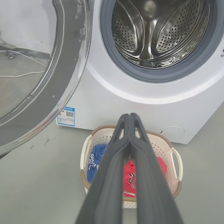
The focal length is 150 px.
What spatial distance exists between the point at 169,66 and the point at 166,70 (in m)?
0.018

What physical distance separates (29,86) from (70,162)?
365 millimetres

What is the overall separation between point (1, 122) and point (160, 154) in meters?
0.472

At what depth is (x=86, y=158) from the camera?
477 millimetres

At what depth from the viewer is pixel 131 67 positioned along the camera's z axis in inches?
19.04

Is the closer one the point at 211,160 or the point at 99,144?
the point at 99,144

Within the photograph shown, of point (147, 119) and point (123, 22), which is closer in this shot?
point (147, 119)

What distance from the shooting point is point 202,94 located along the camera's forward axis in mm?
490

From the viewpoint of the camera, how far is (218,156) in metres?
0.703

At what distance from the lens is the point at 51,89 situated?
34.6cm

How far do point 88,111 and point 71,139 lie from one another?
0.511 feet

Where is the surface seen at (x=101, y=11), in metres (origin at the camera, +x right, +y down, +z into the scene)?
(-0.028, -0.257, 0.386)

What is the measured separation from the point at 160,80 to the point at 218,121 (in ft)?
2.239

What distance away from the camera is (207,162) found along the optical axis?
66.9 cm

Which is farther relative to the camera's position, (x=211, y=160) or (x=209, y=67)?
(x=211, y=160)

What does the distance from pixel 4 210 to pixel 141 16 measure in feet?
2.892

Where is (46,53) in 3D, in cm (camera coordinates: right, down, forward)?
(-12.8, -11.6, 31.9)

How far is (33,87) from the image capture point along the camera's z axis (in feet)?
1.080

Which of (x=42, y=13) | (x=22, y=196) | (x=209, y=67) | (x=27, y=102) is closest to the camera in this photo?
(x=42, y=13)

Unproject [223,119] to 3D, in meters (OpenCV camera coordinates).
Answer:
(0.733, 0.053, 0.915)

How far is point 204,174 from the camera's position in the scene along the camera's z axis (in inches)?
24.53

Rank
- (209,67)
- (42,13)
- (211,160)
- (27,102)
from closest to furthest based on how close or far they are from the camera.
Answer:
1. (42,13)
2. (27,102)
3. (209,67)
4. (211,160)

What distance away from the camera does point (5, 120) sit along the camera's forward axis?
0.993 feet
